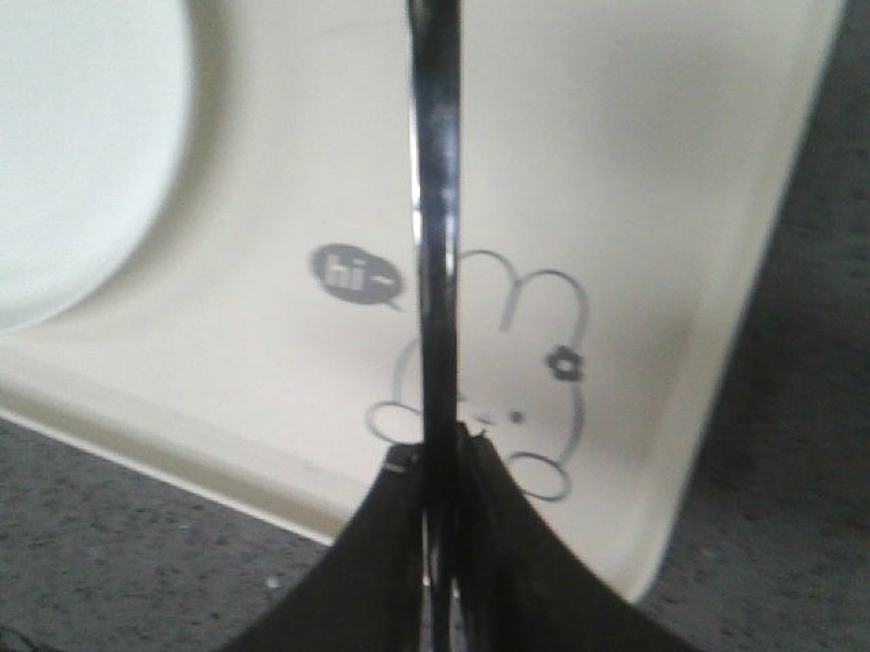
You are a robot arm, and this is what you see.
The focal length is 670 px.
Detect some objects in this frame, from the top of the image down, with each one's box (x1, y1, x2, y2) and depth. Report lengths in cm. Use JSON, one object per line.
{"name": "white round plate", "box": [0, 0, 192, 331], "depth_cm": 22.4}
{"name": "cream rectangular tray", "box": [0, 0, 841, 599], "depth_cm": 20.6}

